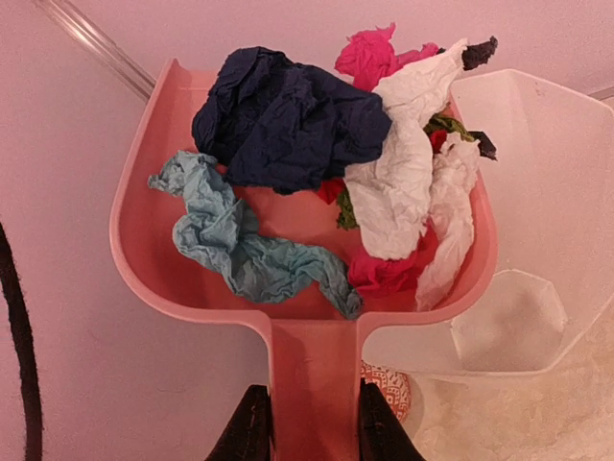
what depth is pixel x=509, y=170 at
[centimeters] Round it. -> about 27 centimeters
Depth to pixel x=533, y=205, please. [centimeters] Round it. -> about 28 centimeters
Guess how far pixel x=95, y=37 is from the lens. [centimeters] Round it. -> about 45 centimeters
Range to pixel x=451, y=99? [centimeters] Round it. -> about 15 centimeters
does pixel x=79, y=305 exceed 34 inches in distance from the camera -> no
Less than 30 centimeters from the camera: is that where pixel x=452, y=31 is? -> no
